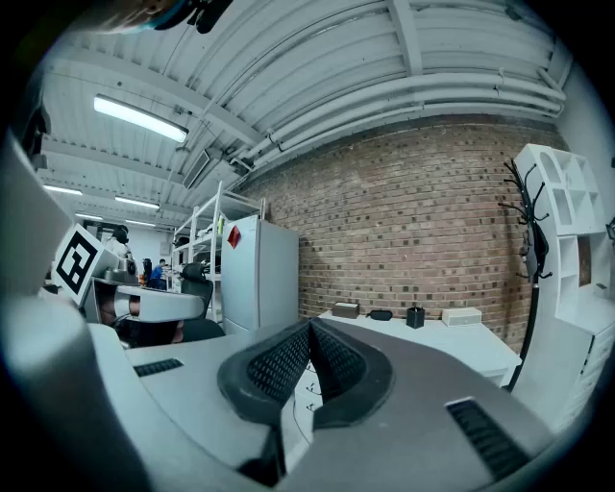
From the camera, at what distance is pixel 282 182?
69.39 inches

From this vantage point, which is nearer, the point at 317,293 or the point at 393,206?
the point at 393,206

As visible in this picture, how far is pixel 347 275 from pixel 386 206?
673mm

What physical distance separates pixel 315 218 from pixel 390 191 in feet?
2.42

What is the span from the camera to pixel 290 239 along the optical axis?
4.356ft

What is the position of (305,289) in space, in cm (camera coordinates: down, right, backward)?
(44.0, -5.9, -142.2)

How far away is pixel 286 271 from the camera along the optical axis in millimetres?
1253

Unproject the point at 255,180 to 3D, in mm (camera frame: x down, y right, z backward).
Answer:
(-1051, -890, -2118)

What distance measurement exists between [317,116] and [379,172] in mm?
786

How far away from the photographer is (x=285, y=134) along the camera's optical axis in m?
1.30

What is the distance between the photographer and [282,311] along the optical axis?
115.5cm

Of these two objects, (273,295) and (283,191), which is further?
(283,191)

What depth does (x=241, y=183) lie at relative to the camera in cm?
232.0

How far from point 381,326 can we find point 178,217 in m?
5.50

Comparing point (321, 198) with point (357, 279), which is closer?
point (357, 279)

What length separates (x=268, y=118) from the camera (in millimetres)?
1432

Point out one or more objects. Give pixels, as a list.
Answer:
- desk [453,338]

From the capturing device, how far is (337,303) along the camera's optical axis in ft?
3.91
